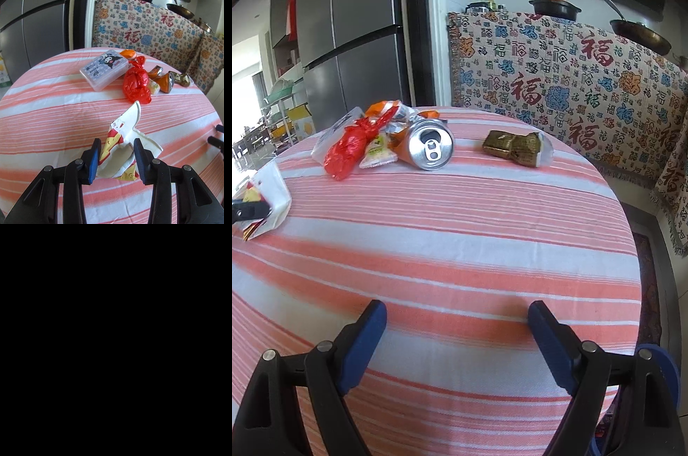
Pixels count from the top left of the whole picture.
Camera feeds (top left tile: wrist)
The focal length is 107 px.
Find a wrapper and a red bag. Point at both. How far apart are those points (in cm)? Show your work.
Wrapper: at (154, 86), depth ≈ 20.8 cm
Red bag: at (137, 84), depth ≈ 19.0 cm
Gap in the image plane ≈ 4.1 cm
Depth gap = 20.8 − 19.0 = 1.8 cm
Total distance = √(gap in the image plane² + depth gap²) = √(4.1² + 1.8²) = 4.5 cm
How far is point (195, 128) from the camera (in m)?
0.186
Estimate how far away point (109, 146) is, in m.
0.110
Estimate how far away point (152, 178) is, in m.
0.062
